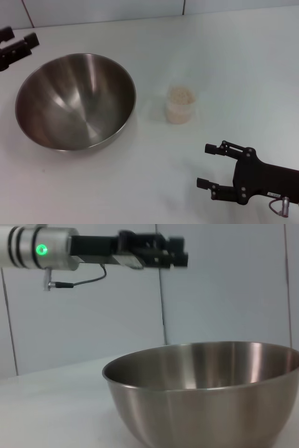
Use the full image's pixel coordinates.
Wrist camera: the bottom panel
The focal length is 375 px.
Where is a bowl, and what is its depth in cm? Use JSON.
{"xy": [205, 403], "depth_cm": 33.6}
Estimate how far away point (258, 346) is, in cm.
46.3
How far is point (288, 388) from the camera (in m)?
0.351
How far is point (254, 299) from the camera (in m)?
0.739
